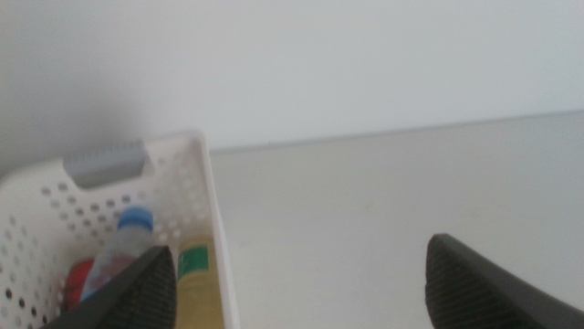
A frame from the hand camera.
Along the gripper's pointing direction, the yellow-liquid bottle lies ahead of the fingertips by 7.3 inches.
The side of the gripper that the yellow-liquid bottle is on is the left.
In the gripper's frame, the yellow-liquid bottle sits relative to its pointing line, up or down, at 7.2 inches down.
